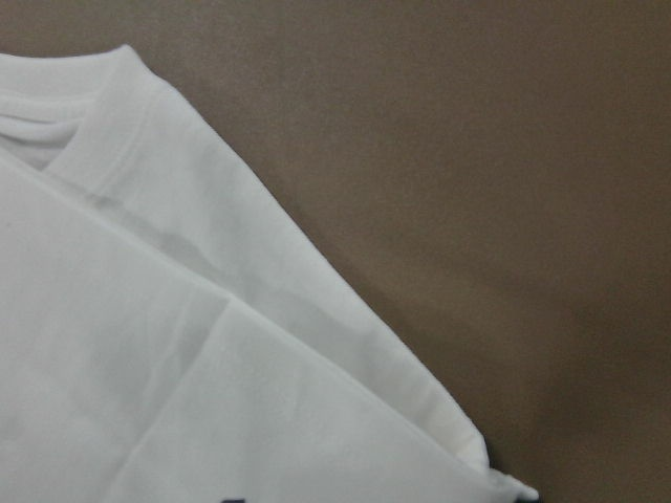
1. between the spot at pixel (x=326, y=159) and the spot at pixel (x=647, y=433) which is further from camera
The spot at pixel (x=326, y=159).
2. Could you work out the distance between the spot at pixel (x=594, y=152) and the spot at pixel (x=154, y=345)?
~6.4 in.
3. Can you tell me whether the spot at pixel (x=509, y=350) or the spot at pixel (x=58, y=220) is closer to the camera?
The spot at pixel (x=509, y=350).
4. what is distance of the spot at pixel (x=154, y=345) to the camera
~6.8 in.
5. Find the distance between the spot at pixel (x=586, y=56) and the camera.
~6.2 in.
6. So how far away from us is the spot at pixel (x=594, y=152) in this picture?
~6.1 in.
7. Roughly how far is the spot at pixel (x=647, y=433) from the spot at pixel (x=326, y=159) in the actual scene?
~5.2 in.
